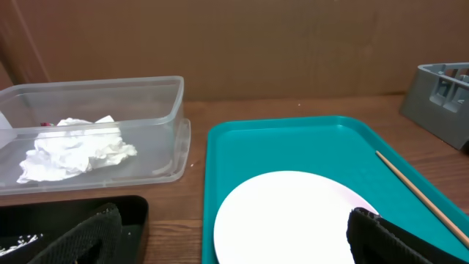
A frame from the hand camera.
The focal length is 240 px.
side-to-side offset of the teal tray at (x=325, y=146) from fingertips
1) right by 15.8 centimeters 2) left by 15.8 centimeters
1
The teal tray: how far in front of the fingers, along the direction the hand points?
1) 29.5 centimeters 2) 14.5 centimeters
1
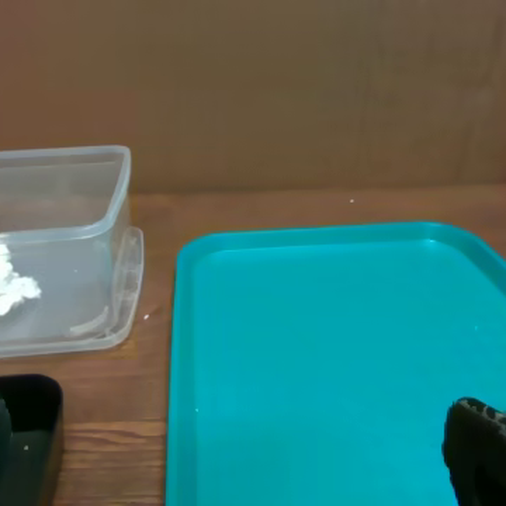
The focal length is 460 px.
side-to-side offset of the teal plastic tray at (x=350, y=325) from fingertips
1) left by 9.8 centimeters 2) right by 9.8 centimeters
2
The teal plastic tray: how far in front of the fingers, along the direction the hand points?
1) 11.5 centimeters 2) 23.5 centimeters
2
